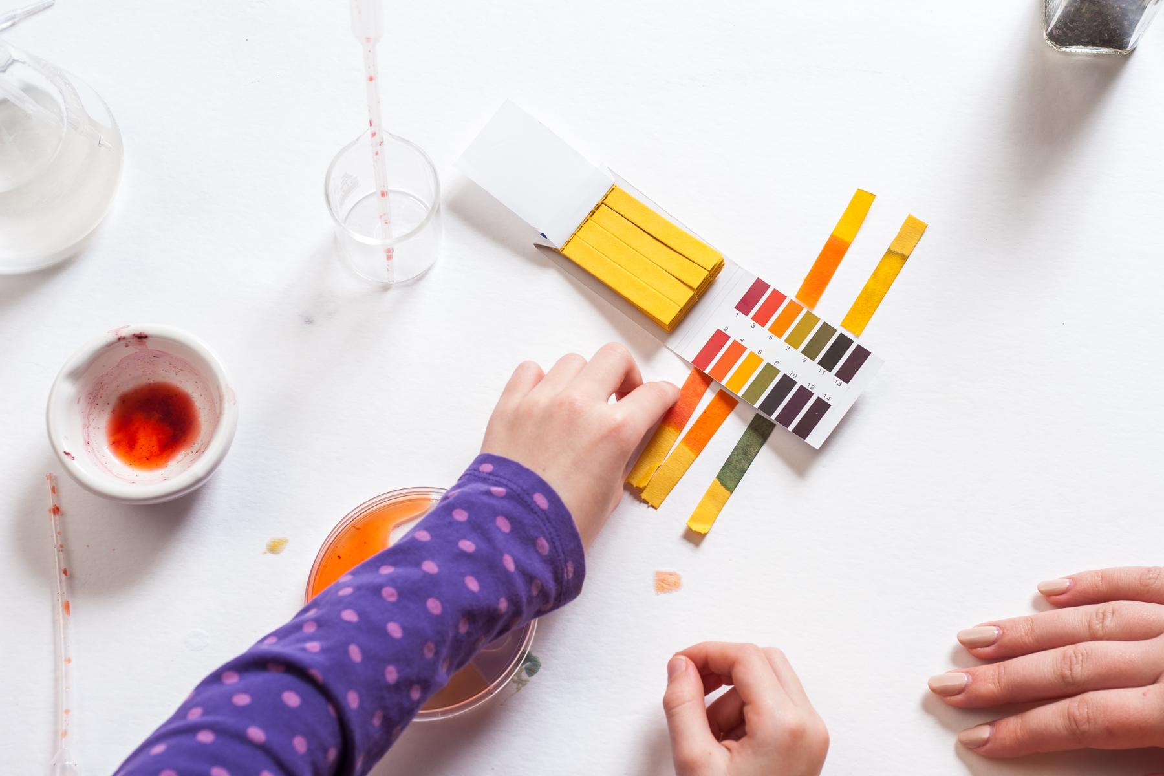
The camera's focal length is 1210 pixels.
Query: So how far away from us is the glass beaker located at <404, 208> in this picture? Round it.
Result: 48cm
Query: what is distance of the petri dish to the camera
Round it.
Result: 45cm
Query: need distance the glass beaker located at <404, 208> to the petri dish located at <378, 537>
Round it.
Result: 13cm
Query: What distance separates pixel <469, 66> from the white ceramic bowl located at <123, 375>? Round it.
Result: 18cm
Query: If I'm looking through this camera, how far away is the white ceramic bowl? Round it.
Result: 45cm
